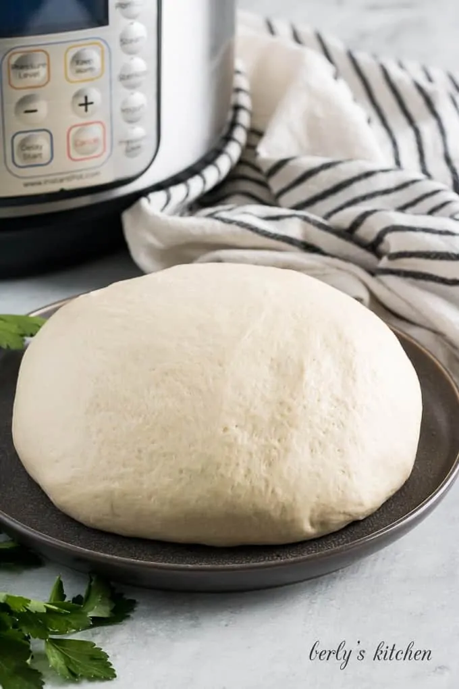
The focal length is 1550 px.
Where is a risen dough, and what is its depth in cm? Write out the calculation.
Location: (217, 407)
Edge pixels: (15, 404), (420, 410)
Size in pixels = √((420 - 15)² + (410 - 404)²) = 405 px
Actual size ≈ 18.9 cm
Depth = focal length × actual size / size in pixels = 1550 × 18.9 / 405 = 72.3 cm
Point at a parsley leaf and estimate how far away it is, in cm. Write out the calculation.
Location: (78, 659)
Edge pixels: (45, 648), (115, 672)
Size in pixels = √((115 - 45)² + (672 - 648)²) = 74 px
Actual size ≈ 3.2 cm
Depth = focal length × actual size / size in pixels = 1550 × 3.2 / 74 = 67.0 cm
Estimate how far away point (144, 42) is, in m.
0.880
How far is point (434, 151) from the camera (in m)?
1.036
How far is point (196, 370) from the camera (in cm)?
72.3
